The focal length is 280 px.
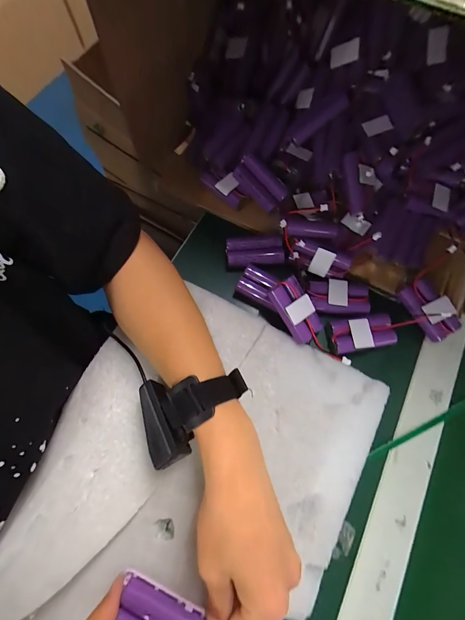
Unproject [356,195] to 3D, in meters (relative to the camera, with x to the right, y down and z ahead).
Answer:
(0.140, -0.129, 0.313)

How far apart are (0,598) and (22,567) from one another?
2.0cm

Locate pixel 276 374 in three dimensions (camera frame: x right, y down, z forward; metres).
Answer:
(0.046, 0.066, 0.284)

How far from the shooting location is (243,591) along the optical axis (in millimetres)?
177

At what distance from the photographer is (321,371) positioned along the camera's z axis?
0.284 metres

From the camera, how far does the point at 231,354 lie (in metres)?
0.290

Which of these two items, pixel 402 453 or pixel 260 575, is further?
pixel 402 453

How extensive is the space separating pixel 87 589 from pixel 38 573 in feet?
0.142

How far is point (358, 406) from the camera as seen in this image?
27.4cm

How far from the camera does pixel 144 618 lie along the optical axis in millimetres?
209

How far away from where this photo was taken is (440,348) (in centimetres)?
30.0

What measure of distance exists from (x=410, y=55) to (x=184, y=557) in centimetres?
54.1

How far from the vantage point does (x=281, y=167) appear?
32.7cm

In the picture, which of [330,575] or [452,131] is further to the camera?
[452,131]

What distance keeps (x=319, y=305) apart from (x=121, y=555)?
0.978 ft

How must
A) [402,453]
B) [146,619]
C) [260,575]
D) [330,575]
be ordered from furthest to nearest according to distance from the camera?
[402,453]
[330,575]
[146,619]
[260,575]

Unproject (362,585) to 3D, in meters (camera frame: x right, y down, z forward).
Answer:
(0.112, 0.238, 0.238)

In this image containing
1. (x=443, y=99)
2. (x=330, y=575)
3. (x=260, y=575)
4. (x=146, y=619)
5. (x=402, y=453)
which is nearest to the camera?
(x=260, y=575)

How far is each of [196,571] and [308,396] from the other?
17.7 cm

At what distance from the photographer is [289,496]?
251 millimetres

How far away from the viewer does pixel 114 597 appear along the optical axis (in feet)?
0.700

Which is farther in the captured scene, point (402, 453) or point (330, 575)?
point (402, 453)

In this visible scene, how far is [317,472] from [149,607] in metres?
0.167
